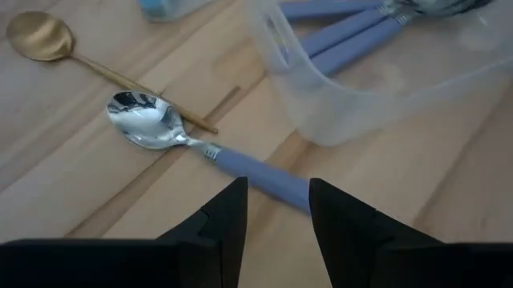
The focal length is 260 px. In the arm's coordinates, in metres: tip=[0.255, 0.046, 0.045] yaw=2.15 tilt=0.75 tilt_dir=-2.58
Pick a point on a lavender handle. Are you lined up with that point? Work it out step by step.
Lavender handle: pixel (260, 175)
Going straight down, the gripper lands at: (273, 212)
Error right in the picture ≈ -0.008 m
Error up in the picture ≈ 0.022 m
Picture right, in the arm's axes = (cos(yaw), sin(yaw)) = (cos(2.15), sin(2.15)) = (-0.547, 0.837)
Picture up, in the arm's axes = (-sin(yaw), cos(yaw)) = (-0.837, -0.547)
Move = error right × picture right + error up × picture up = -0.008 × (-0.547, 0.837) + 0.022 × (-0.837, -0.547) = (-0.014, -0.019) m
Target = tip + move = (0.255, 0.046) + (-0.014, -0.019) = (0.241, 0.027) m
Length of the move = √((-0.014)² + (-0.019)²) = 0.024 m
Lined up (within 0.02 m)? 0.024 ≥ 0.02, so no
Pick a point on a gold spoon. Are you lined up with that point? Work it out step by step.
Gold spoon: pixel (48, 36)
Going straight down, the gripper lands at: (273, 212)
Error right in the picture ≈ -0.170 m
Error up in the picture ≈ 0.129 m
Picture right, in the arm's axes = (cos(yaw), sin(yaw)) = (cos(2.15), sin(2.15)) = (-0.547, 0.837)
Picture up, in the arm's axes = (-sin(yaw), cos(yaw)) = (-0.837, -0.547)
Move = error right × picture right + error up × picture up = -0.170 × (-0.547, 0.837) + 0.129 × (-0.837, -0.547) = (-0.015, -0.213) m
Target = tip + move = (0.255, 0.046) + (-0.015, -0.213) = (0.240, -0.167) m
Length of the move = √((-0.015)² + (-0.213)²) = 0.214 m
Lined up (within 0.02 m)? 0.214 ≥ 0.02, so no
